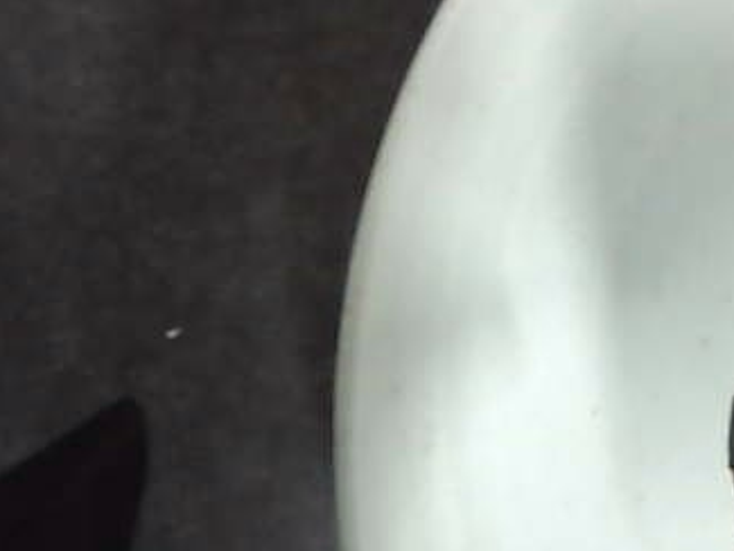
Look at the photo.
Between the surface at [145, 296] and the surface at [184, 114], what's the distance in mm? Format: JSON
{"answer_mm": 25}
What's the depth of the surface at [285, 152] in this frame in mm? Format: JSON
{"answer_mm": 139}
Depth estimate for the surface at [500, 152], please. Measure in mm. Format: JSON
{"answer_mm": 130}
What's the depth of the surface at [172, 335] in this frame in mm? Format: JSON
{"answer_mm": 139}
I'd like the distance from the camera to the surface at [184, 114]. Measure in mm. Format: JSON
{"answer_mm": 136}
How far from the camera would you say the surface at [692, 163] is in mm? Format: JSON
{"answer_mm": 145}
Tell me how far it is between the surface at [213, 371] and the surface at [285, 152]. Measure in mm. Format: JSON
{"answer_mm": 31}
